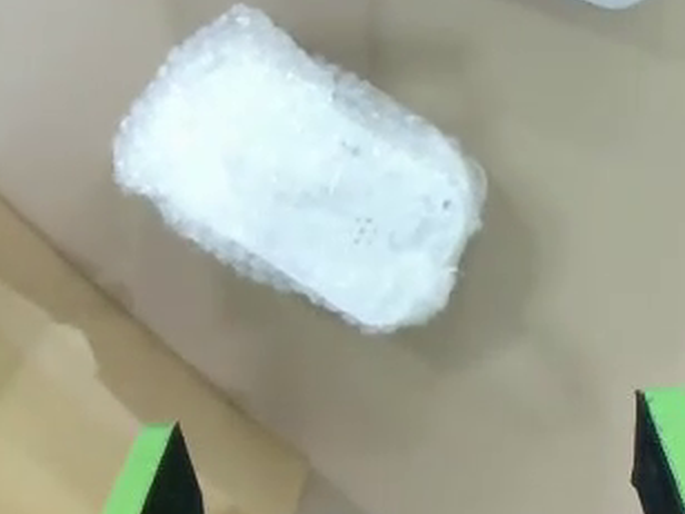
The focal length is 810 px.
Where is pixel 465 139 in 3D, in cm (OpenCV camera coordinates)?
(5.8, -5.5, 37.6)

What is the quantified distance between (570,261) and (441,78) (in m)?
0.11

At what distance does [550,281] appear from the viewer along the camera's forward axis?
38.1 cm

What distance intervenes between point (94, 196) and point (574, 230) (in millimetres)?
239

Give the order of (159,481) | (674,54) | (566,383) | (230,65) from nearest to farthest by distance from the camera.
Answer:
(159,481) < (230,65) < (674,54) < (566,383)

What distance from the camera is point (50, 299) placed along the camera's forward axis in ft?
1.15

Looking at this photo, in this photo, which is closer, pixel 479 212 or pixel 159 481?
pixel 159 481

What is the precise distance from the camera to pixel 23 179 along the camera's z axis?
15.78 inches

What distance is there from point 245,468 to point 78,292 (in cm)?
11.7

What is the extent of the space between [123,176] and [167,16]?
4.01 inches

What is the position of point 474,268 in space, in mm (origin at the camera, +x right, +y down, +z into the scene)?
(63, 6, 384)

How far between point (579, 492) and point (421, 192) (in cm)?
18.9

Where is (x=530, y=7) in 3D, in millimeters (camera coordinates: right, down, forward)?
(88, -118, 363)

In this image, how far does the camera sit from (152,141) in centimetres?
31.9

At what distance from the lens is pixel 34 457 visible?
0.42 meters

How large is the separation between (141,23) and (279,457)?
0.736ft

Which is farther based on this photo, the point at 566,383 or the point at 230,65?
the point at 566,383

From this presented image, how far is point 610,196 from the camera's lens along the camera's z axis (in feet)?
1.22

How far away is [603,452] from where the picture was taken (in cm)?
39.2

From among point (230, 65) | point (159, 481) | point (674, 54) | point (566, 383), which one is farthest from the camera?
point (566, 383)

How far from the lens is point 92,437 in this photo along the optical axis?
41.5cm

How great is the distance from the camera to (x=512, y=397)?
1.285 ft
